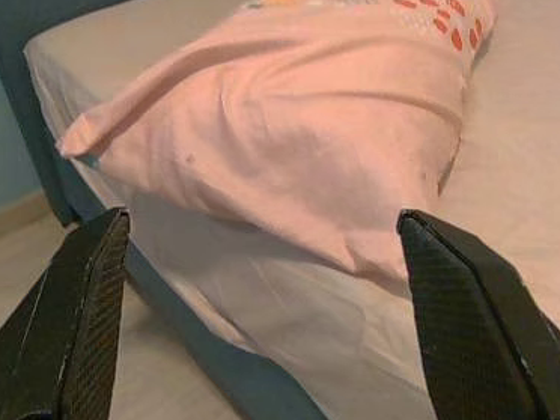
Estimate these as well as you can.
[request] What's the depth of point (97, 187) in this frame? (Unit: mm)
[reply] 935 millimetres
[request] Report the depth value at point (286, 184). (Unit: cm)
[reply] 57.2 centimetres
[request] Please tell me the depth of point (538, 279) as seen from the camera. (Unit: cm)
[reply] 55.4 centimetres
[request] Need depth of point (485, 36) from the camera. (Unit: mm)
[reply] 867 millimetres
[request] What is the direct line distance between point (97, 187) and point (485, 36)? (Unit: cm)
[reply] 60.9 centimetres
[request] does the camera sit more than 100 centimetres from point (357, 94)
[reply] No
